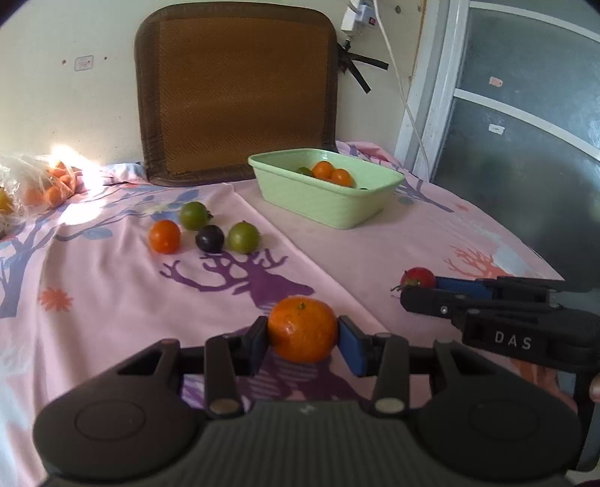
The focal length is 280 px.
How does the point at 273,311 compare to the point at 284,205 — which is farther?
the point at 284,205

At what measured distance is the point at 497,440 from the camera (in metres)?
0.041

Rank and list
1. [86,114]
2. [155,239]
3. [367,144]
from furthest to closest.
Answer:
[367,144]
[86,114]
[155,239]

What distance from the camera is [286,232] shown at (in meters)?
0.288

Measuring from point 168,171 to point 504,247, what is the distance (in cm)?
56.3

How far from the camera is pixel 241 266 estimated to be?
22.9cm

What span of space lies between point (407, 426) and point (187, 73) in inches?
19.83

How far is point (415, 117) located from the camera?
64.3 centimetres

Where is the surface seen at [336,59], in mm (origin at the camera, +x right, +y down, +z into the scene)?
(62, -410, 469)

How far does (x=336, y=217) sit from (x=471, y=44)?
24.85 inches

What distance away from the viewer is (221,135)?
445 mm

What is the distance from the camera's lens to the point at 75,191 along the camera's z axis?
12.89 inches

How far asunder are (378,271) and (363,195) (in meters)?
0.078

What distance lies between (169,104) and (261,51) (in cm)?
18.4

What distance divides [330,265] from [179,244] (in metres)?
0.141

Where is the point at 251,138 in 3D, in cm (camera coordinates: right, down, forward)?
(-10.2, -22.0, 47.6)

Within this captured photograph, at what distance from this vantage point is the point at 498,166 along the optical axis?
516 mm

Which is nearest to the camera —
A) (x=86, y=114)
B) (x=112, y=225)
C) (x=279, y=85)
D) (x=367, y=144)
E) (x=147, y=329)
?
(x=147, y=329)

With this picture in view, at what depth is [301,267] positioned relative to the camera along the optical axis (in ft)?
0.787

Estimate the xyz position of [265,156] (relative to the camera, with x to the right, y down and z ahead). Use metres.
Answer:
(-0.056, -0.139, 0.361)

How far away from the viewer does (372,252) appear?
0.281 m

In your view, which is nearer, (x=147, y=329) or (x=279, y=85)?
(x=147, y=329)

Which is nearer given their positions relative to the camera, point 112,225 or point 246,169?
point 112,225
